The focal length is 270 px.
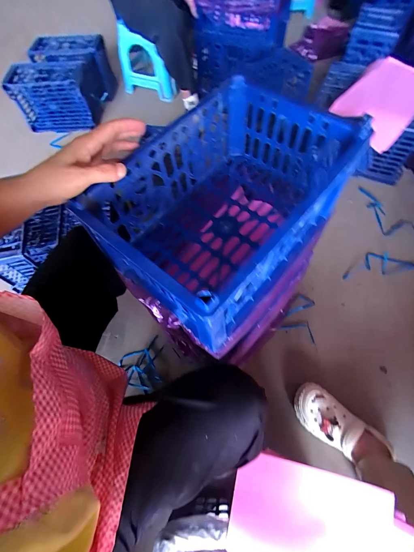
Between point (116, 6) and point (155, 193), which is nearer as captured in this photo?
point (155, 193)

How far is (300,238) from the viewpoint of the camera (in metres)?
0.45

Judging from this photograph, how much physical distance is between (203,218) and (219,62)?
1039 mm

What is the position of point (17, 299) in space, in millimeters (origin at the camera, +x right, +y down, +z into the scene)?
(-182, 23, 259)

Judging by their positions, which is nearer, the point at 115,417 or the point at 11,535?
the point at 11,535

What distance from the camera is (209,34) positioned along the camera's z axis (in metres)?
1.03

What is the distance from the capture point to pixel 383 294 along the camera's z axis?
0.87 meters

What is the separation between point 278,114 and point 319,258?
59.6 centimetres

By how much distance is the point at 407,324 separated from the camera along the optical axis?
84.4 centimetres

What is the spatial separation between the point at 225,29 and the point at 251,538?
1.38 meters

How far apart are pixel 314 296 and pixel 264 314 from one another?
1.305 ft

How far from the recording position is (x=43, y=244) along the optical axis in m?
0.84

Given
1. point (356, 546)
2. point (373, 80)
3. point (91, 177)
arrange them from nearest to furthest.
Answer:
point (91, 177) < point (356, 546) < point (373, 80)

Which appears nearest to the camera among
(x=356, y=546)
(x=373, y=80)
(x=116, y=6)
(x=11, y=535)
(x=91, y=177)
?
(x=11, y=535)

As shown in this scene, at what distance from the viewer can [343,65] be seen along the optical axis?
3.029 ft

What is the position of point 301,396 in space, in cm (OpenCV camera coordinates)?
(24.7, 31.4, 70.2)

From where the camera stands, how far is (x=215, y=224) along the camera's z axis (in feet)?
1.50

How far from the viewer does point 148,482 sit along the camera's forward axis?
36.2 cm

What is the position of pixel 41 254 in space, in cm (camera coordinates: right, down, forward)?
(-53.1, -6.9, 86.1)

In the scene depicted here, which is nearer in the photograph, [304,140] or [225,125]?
[304,140]

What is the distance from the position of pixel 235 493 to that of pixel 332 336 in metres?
0.55

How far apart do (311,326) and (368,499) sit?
0.48 metres

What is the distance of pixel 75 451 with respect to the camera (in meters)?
0.26
